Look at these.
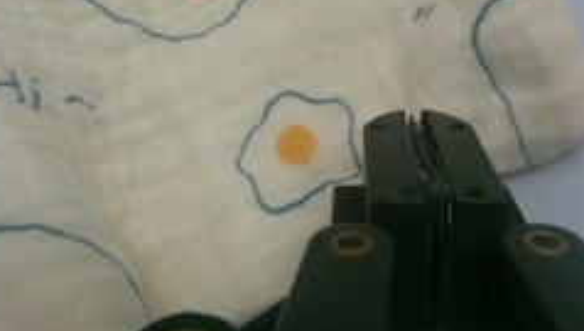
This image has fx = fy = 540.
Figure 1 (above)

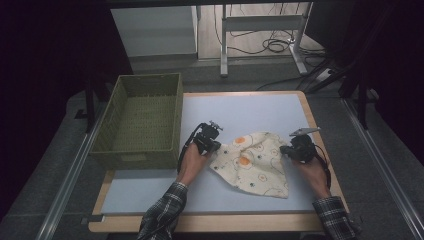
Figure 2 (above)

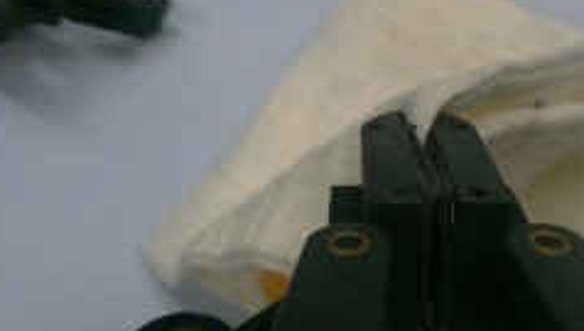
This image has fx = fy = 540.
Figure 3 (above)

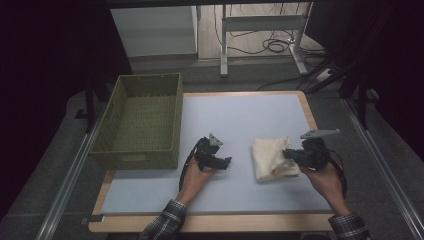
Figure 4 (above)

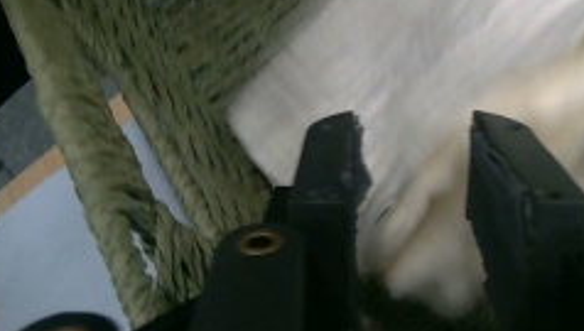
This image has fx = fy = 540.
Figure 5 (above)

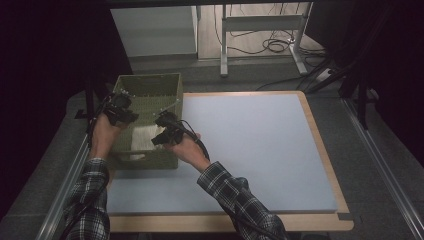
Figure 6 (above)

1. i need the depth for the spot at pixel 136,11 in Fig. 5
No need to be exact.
Approximately 0.25 metres
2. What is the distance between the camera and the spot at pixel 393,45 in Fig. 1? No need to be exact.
Approximately 0.12 metres
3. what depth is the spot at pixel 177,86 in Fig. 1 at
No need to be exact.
Approximately 0.13 metres
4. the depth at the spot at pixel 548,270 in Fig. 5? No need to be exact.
Approximately 0.07 metres
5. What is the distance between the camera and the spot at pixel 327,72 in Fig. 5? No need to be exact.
Approximately 0.23 metres
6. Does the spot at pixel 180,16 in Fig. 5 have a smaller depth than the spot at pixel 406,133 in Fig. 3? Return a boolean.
False
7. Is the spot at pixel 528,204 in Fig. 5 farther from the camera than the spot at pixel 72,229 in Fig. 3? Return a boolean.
False
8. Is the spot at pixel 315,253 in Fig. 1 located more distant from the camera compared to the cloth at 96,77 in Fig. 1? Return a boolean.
False
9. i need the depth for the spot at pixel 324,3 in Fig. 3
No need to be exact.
Approximately 0.25 metres
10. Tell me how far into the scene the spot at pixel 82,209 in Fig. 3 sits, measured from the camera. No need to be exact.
Approximately 0.24 metres
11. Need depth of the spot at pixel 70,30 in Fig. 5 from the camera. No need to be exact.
Approximately 0.16 metres
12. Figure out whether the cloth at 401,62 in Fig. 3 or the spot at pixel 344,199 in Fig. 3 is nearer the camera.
The spot at pixel 344,199 in Fig. 3
